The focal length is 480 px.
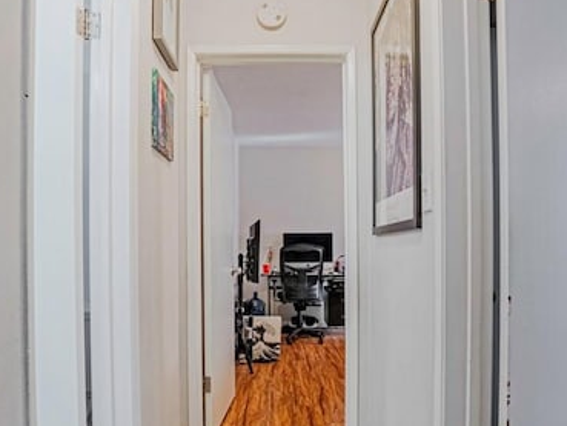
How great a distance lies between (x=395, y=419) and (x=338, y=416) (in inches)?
45.0

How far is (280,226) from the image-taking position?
6.53 metres

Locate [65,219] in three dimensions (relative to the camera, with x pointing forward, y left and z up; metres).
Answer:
(1.49, 0.68, -0.02)

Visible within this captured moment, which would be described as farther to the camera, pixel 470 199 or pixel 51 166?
pixel 51 166

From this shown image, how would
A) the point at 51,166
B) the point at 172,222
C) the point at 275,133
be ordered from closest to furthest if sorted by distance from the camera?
the point at 51,166
the point at 172,222
the point at 275,133

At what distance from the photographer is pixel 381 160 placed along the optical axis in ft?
6.90

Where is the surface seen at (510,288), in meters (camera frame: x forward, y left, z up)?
(1.20, -0.57, -0.19)

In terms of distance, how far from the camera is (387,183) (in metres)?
1.97

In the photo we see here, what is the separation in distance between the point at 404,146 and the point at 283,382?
2.49m

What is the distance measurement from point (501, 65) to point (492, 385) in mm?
834

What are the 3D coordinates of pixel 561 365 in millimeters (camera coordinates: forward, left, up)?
(1192, -703, -387)

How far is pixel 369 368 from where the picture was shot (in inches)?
88.7

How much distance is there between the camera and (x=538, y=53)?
4.11ft

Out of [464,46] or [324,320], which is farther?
[324,320]

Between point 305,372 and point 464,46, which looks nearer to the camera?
point 464,46

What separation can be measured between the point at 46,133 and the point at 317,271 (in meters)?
4.38

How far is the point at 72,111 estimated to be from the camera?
5.04ft

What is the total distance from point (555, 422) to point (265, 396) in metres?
2.34

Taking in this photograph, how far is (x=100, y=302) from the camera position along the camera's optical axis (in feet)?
4.91

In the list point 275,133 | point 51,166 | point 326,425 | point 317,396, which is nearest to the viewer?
point 51,166

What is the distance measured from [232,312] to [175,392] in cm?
100

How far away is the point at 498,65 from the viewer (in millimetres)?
1286

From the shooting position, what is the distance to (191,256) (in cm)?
234
